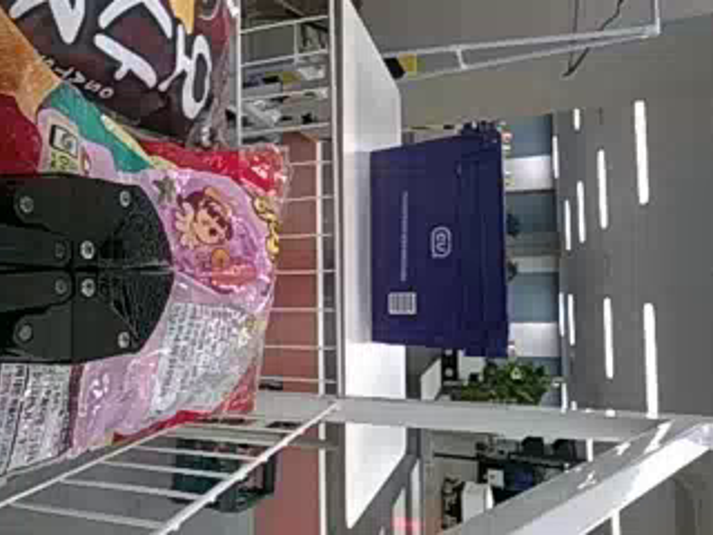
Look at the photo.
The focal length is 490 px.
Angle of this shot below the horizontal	22 degrees
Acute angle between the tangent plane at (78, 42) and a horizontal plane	22 degrees
